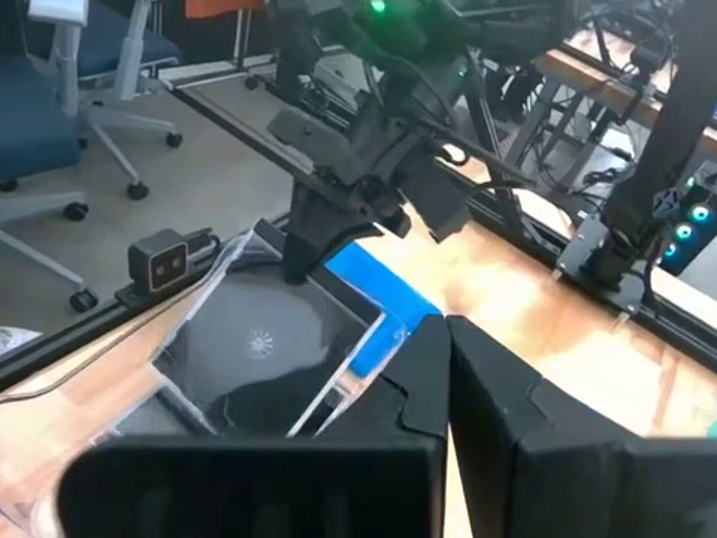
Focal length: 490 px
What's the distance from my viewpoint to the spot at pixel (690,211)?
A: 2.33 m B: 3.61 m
A
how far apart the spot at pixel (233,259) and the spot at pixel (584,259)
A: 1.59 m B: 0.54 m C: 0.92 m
B
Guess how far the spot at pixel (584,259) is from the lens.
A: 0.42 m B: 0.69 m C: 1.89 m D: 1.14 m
B
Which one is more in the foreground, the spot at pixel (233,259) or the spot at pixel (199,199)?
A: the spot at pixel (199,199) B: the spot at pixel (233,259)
B
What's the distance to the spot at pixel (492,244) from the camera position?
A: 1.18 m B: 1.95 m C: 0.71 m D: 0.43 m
C
